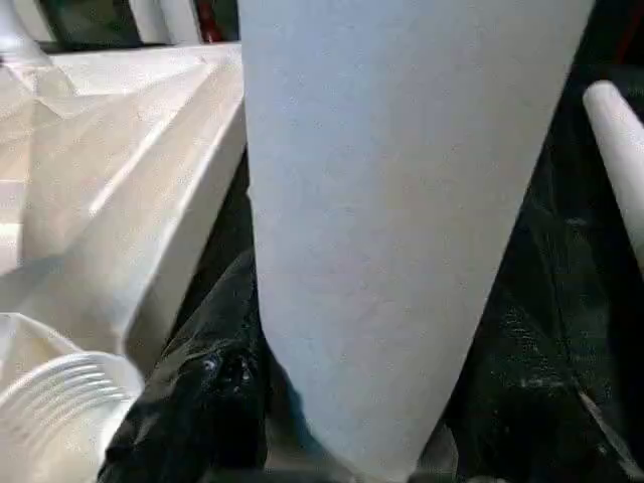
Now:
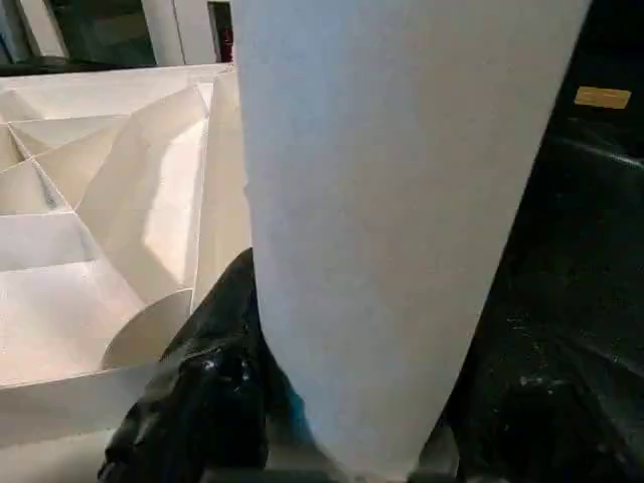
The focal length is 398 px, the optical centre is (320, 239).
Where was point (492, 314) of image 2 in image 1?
on the gripper
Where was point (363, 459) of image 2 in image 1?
moved
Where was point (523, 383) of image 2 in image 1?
on the gripper
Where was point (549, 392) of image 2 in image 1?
on the gripper
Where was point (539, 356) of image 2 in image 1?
on the gripper
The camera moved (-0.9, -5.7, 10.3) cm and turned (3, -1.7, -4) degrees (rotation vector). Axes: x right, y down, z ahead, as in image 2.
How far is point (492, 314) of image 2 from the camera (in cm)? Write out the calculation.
Same point in image 1: it moves with the camera, so can't triangulate
Estimated depth ≈ 7.1 cm
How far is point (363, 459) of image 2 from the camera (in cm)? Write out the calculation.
Same point in image 1: it moved, so can't triangulate
Estimated depth ≈ 7.6 cm
